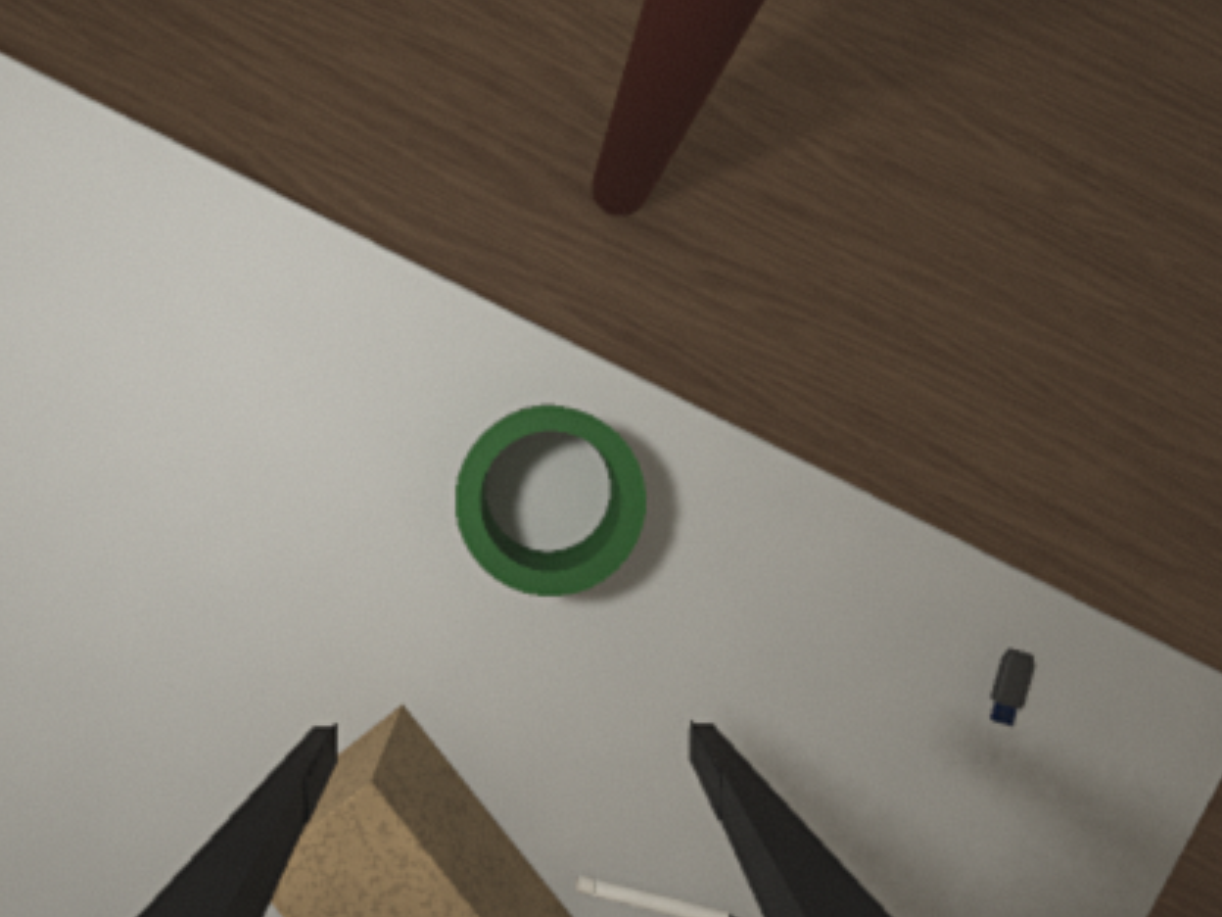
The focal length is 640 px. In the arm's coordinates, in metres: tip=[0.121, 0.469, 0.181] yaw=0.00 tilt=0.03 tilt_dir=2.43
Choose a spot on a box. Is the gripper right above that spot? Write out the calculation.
Box: at (418, 871)
Where the gripper would land: (524, 519)
Offset right in the image ≈ -0.052 m
Offset up in the image ≈ -0.158 m
Image right, in the arm's axes = (cos(yaw), sin(yaw)) = (cos(0.00), sin(0.00)) = (1.000, 0.000)
Image up, in the arm's axes = (-sin(yaw), cos(yaw)) = (0.000, 1.000)
Move = offset right * image right + offset up * image up = -0.052 * (1.000, 0.000) + (-0.158) * (0.000, 1.000) = (-0.052, -0.158) m
Target = tip + move = (0.121, 0.469) + (-0.052, -0.158) = (0.069, 0.311) m
Distance to move = sqrt((-0.052)^2 + (-0.158)^2) = 0.166 m
Lined up (within 0.02 m)? 0.166 >= 0.02, so no
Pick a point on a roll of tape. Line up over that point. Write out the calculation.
Roll of tape: at (568, 559)
Where the gripper would land: (524, 519)
Offset right in the image ≈ 0.025 m
Offset up in the image ≈ -0.018 m
Image right, in the arm's axes = (cos(yaw), sin(yaw)) = (cos(0.00), sin(0.00)) = (1.000, 0.000)
Image up, in the arm's axes = (-sin(yaw), cos(yaw)) = (0.000, 1.000)
Move = offset right * image right + offset up * image up = 0.025 * (1.000, 0.000) + (-0.018) * (0.000, 1.000) = (0.025, -0.018) m
Target = tip + move = (0.121, 0.469) + (0.025, -0.018) = (0.146, 0.451) m
Distance to move = sqrt(0.025^2 + (-0.018)^2) = 0.031 m
Lined up to begin with (within 0.02 m)? 0.031 >= 0.02, so no
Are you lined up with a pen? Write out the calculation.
Pen: at (656, 903)
Where the gripper would land: (524, 519)
Offset right in the image ≈ 0.080 m
Offset up in the image ≈ -0.232 m
Image right, in the arm's axes = (cos(yaw), sin(yaw)) = (cos(0.00), sin(0.00)) = (1.000, 0.000)
Image up, in the arm's axes = (-sin(yaw), cos(yaw)) = (0.000, 1.000)
Move = offset right * image right + offset up * image up = 0.080 * (1.000, 0.000) + (-0.232) * (0.000, 1.000) = (0.080, -0.232) m
Target = tip + move = (0.121, 0.469) + (0.080, -0.232) = (0.201, 0.237) m
Distance to move = sqrt(0.080^2 + (-0.232)^2) = 0.245 m
Lined up (within 0.02 m)? 0.245 >= 0.02, so no
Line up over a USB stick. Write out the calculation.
USB stick: at (1011, 686)
Where the gripper would land: (524, 519)
Offset right in the image ≈ 0.293 m
Offset up in the image ≈ -0.100 m
Image right, in the arm's axes = (cos(yaw), sin(yaw)) = (cos(0.00), sin(0.00)) = (1.000, 0.000)
Image up, in the arm's axes = (-sin(yaw), cos(yaw)) = (0.000, 1.000)
Move = offset right * image right + offset up * image up = 0.293 * (1.000, 0.000) + (-0.100) * (0.000, 1.000) = (0.293, -0.100) m
Target = tip + move = (0.121, 0.469) + (0.293, -0.100) = (0.414, 0.369) m
Distance to move = sqrt(0.293^2 + (-0.100)^2) = 0.310 m
Lined up to begin with (within 0.02 m)? 0.310 >= 0.02, so no
